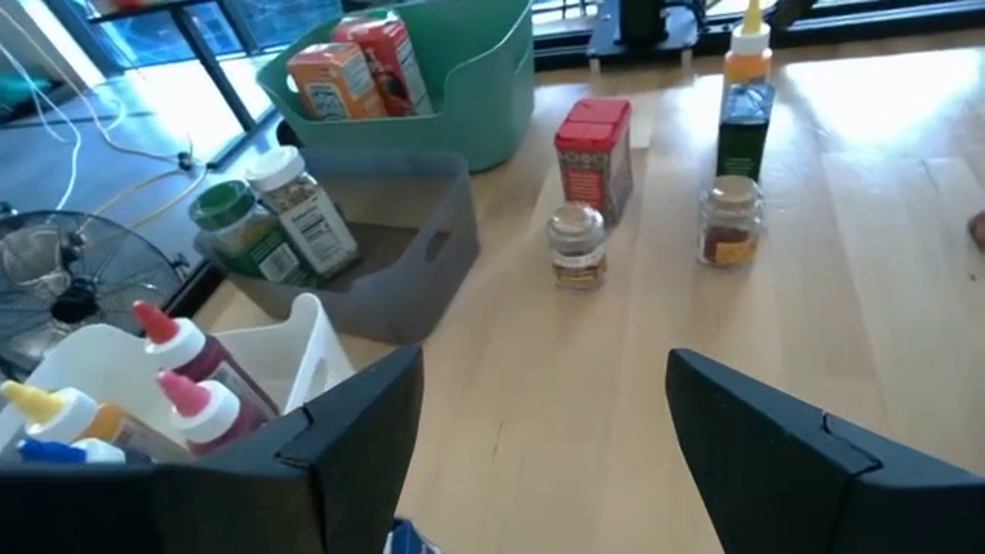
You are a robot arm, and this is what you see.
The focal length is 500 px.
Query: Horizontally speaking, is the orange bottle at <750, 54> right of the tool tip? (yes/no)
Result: Yes
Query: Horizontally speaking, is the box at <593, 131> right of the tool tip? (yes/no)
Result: Yes
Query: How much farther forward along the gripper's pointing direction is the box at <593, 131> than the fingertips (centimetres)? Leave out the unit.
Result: 29.0
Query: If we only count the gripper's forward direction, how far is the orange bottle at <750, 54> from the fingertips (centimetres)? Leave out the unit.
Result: 33.9
